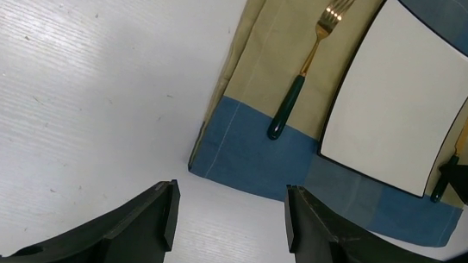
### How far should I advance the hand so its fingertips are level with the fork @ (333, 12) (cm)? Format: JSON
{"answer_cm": 29.9}

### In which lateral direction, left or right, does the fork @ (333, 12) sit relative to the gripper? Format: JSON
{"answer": "right"}

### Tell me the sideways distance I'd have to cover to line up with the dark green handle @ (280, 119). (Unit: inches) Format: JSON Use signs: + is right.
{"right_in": 1.9}

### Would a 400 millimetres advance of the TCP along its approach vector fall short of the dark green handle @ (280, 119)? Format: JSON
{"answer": false}

